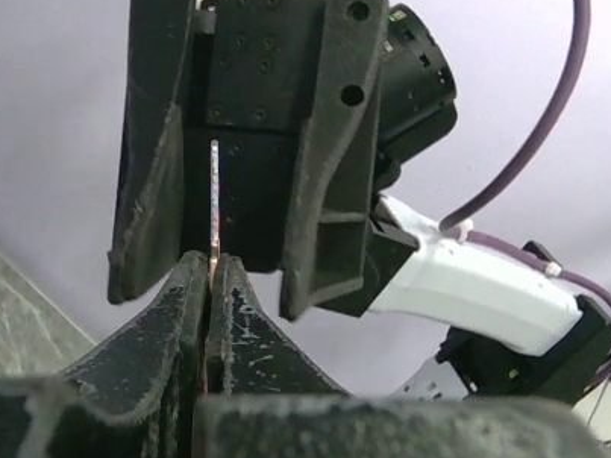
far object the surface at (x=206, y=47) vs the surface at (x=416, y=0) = surface at (x=416, y=0)
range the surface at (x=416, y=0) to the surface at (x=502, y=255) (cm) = 36.9
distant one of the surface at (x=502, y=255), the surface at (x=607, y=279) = surface at (x=607, y=279)
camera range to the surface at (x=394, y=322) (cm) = 85.9
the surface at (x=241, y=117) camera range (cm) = 22.9
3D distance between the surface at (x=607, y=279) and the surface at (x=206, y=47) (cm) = 75.4
